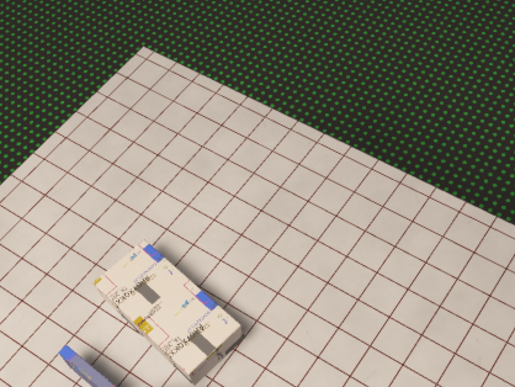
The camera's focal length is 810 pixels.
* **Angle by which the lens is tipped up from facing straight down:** 36 degrees
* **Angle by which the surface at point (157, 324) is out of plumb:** 90 degrees
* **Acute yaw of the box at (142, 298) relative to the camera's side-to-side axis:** 46 degrees
